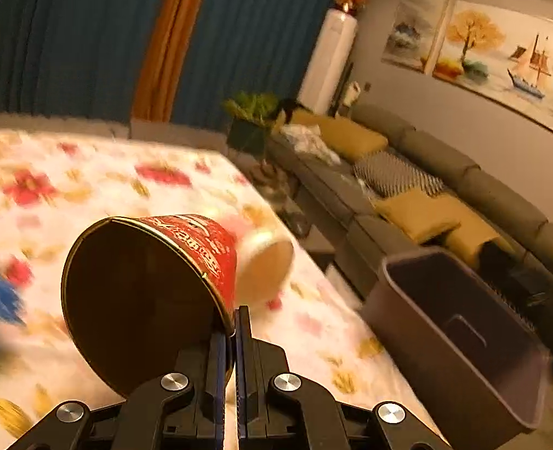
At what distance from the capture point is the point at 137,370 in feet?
0.401

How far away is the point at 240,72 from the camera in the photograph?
2.890m

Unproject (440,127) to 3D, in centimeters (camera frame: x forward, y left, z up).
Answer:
(221.4, -124.7, 72.6)

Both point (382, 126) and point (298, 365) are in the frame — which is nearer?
point (298, 365)

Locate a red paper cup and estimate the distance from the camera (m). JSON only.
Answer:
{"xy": [147, 303], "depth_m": 0.144}

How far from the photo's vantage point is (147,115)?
2740 millimetres

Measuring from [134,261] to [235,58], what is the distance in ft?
10.133

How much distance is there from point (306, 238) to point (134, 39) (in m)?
2.380

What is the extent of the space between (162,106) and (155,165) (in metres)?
2.657

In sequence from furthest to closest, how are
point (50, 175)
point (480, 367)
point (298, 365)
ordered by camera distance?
point (480, 367) → point (50, 175) → point (298, 365)

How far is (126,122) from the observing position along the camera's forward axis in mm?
2689

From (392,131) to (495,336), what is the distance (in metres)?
2.311

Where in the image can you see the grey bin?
[460, 342]

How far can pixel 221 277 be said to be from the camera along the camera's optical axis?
0.107 meters

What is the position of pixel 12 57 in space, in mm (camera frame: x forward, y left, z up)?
(1874, 2136, 1452)

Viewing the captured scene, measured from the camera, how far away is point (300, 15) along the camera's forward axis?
109.88 inches

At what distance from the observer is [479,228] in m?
1.549

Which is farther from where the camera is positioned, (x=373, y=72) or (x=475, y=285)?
(x=373, y=72)

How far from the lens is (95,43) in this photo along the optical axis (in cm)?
219.0
